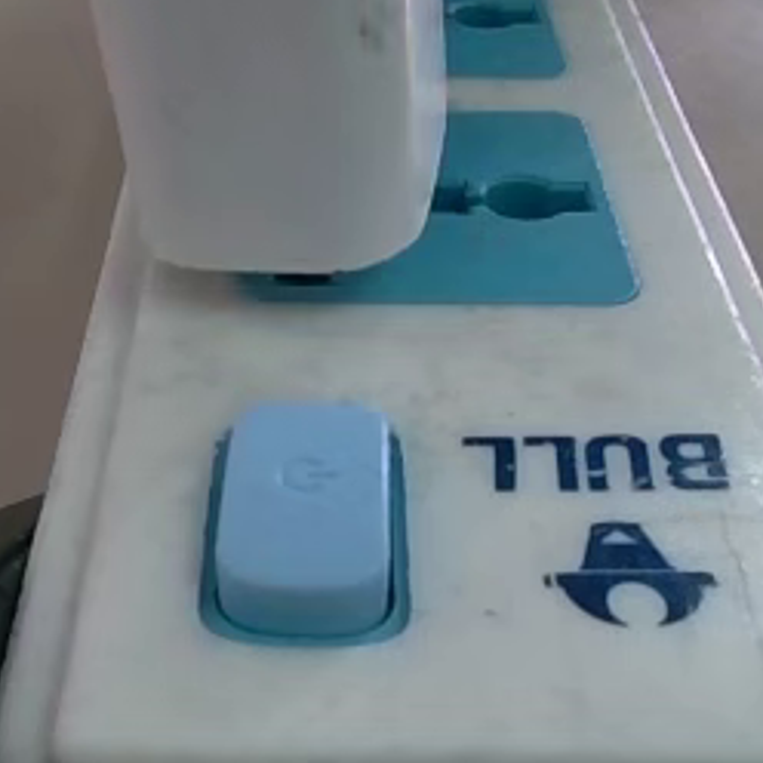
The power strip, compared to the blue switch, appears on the right side in the image.
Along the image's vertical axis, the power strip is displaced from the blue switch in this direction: down.
